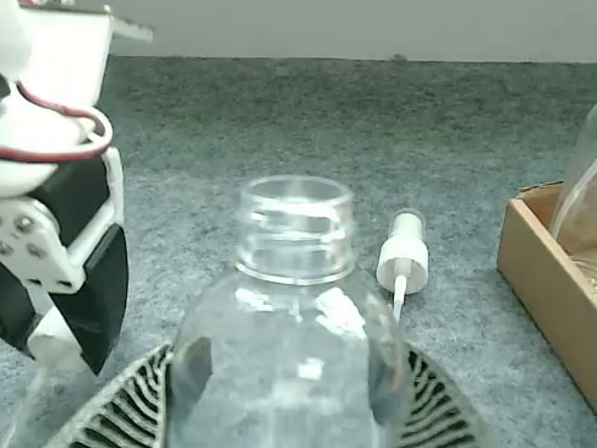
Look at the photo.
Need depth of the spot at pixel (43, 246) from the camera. roughly 155 millimetres
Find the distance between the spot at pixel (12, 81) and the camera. roughly 158 millimetres
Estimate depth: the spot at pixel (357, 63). roughly 433 millimetres
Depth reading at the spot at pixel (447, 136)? roughly 353 millimetres
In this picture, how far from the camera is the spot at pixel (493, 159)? roughly 333 millimetres
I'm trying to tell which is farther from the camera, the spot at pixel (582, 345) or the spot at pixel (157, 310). the spot at pixel (157, 310)
